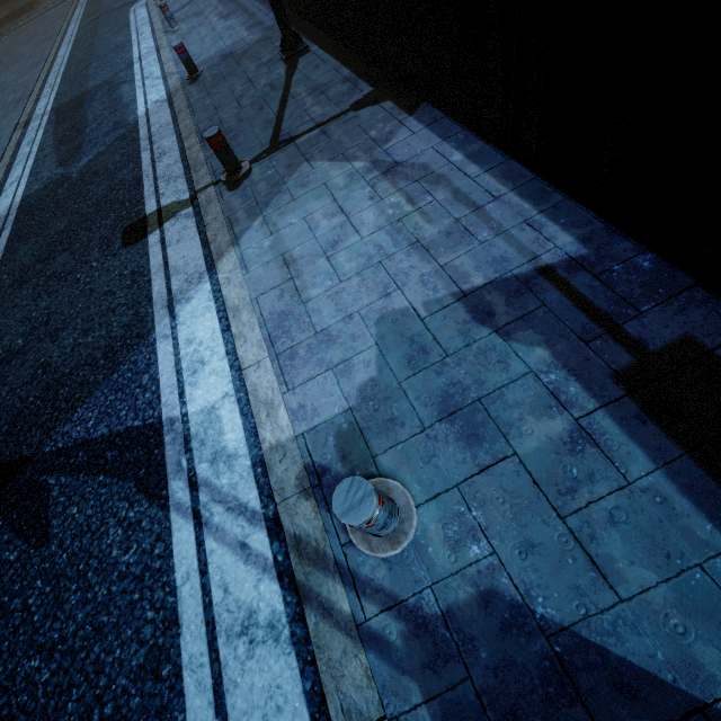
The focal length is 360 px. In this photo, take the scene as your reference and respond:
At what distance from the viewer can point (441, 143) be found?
411 centimetres

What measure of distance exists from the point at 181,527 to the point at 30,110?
49.4 feet

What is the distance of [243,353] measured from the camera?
333 centimetres

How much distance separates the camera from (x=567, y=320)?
2598mm

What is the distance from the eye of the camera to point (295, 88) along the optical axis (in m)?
6.07

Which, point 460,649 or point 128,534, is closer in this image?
point 460,649

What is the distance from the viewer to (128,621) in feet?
7.98

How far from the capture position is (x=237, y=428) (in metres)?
3.00

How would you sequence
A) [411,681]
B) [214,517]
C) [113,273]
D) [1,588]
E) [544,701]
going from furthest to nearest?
[113,273], [1,588], [214,517], [411,681], [544,701]

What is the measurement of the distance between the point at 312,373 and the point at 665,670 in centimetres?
260

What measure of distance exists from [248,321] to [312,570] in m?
2.27

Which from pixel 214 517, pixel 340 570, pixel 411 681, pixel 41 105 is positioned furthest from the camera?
pixel 41 105

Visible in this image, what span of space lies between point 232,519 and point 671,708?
2511mm

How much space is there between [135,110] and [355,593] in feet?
33.9

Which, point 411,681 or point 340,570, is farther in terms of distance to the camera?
point 340,570

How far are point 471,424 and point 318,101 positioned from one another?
220 inches

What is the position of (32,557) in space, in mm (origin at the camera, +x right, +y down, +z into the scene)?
(-2653, 1588, 2912)

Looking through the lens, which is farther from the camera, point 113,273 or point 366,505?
point 113,273

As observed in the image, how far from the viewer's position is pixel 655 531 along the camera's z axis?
188cm

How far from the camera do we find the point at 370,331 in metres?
3.06

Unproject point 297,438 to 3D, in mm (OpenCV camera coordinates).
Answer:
(-477, 597, 2750)

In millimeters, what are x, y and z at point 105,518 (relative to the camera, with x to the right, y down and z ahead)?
(-2047, 1270, 2893)

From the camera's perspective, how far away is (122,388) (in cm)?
361
